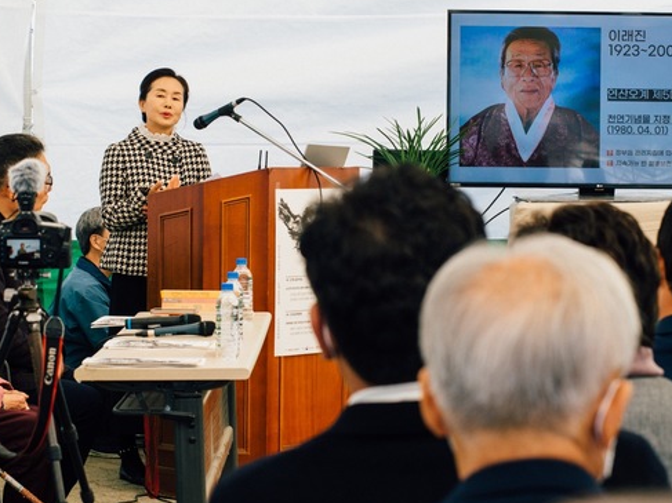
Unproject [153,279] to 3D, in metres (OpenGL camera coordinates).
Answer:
(-0.67, -0.10, -4.54)

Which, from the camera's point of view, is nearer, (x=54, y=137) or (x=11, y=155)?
(x=11, y=155)

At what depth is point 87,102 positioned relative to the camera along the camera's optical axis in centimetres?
591

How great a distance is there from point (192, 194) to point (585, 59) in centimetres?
200

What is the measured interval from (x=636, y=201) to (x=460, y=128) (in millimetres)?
1172

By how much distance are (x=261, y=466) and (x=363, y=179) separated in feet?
1.22

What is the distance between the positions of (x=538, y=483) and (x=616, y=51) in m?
4.65

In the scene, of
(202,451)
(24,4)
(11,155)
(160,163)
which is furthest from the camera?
(24,4)

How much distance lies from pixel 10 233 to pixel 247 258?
160cm

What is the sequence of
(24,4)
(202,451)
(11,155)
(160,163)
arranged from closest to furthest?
(202,451), (11,155), (160,163), (24,4)

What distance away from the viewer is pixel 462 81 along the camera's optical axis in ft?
17.1

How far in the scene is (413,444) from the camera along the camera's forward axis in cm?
118

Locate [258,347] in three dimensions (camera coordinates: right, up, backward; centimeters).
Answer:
(-20, -25, -322)

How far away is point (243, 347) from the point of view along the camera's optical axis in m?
3.19

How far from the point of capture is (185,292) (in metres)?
3.77

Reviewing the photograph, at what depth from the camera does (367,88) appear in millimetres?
5932

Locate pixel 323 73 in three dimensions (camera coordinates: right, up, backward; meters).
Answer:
(-0.06, 0.86, -5.94)

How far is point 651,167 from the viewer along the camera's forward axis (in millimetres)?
5326

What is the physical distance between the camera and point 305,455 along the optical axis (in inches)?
45.7

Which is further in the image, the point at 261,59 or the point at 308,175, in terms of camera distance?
the point at 261,59

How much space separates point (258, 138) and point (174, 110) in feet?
3.38

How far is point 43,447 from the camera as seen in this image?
3.57 metres

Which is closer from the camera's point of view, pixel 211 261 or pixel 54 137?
pixel 211 261
